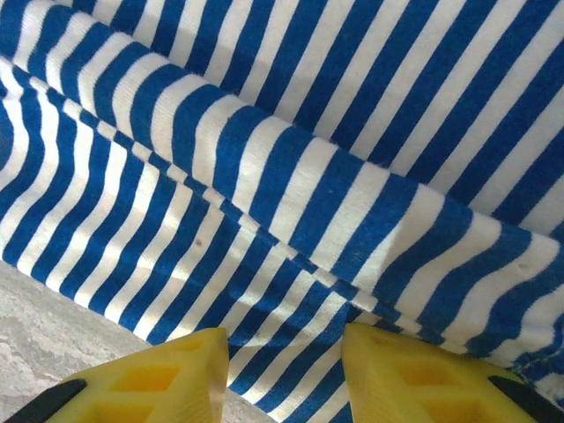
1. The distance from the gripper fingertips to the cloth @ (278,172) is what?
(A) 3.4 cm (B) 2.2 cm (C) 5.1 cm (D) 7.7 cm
(C) 5.1 cm
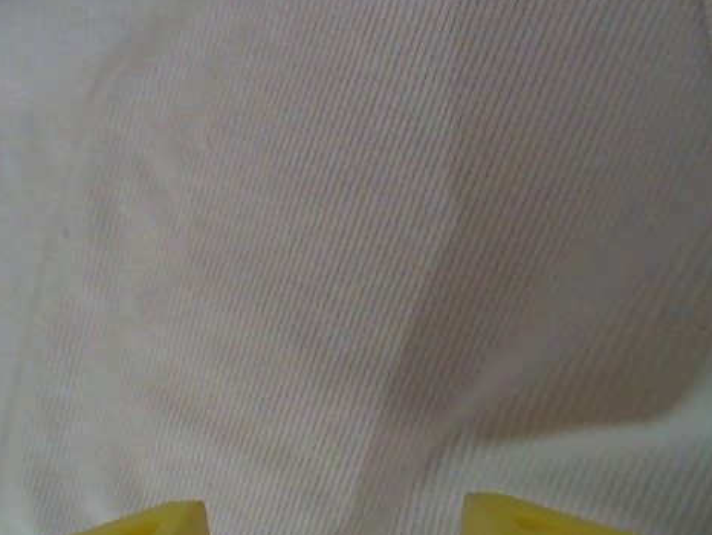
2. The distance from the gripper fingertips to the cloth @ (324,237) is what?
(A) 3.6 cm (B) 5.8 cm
(B) 5.8 cm
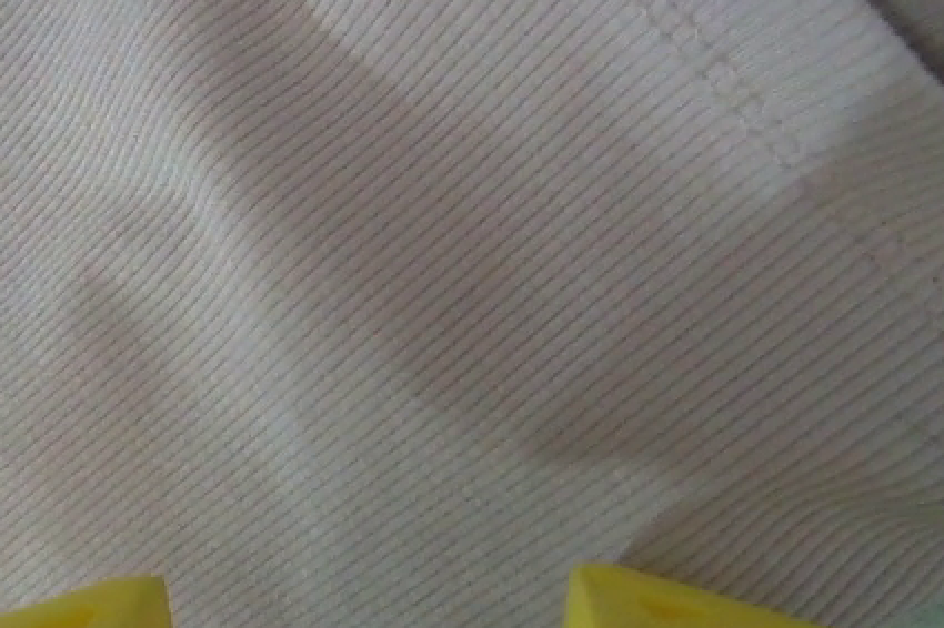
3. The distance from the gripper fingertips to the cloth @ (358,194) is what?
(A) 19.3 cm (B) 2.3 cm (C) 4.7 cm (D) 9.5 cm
(C) 4.7 cm
